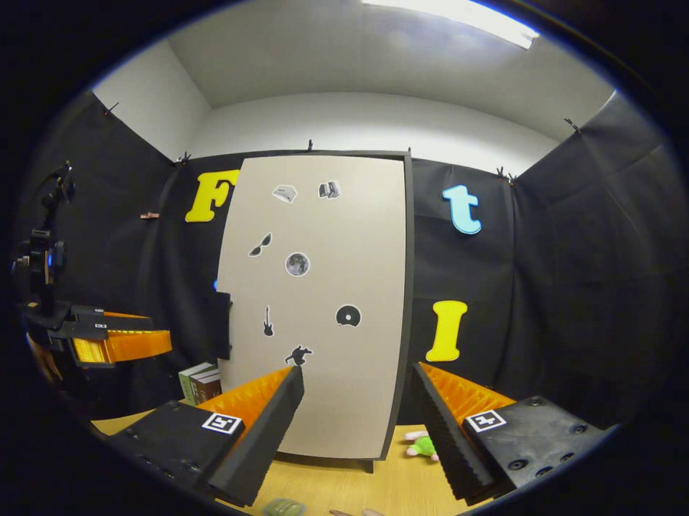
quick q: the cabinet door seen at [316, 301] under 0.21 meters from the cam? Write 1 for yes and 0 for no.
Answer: 0
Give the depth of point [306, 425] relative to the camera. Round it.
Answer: 0.31 meters
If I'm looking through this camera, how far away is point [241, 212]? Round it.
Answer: 0.43 meters
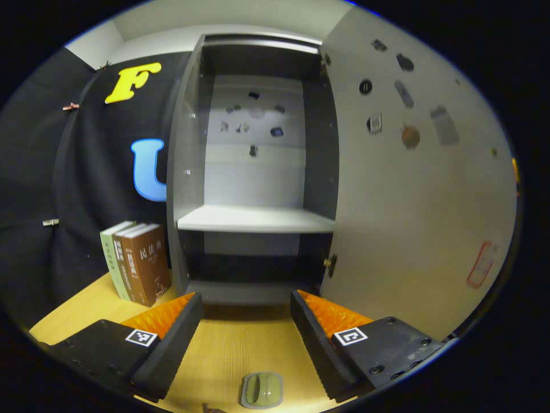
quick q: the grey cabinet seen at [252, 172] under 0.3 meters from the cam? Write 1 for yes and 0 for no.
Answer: 0
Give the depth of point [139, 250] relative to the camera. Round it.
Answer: 0.37 meters
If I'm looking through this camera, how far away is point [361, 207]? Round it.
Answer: 0.31 meters
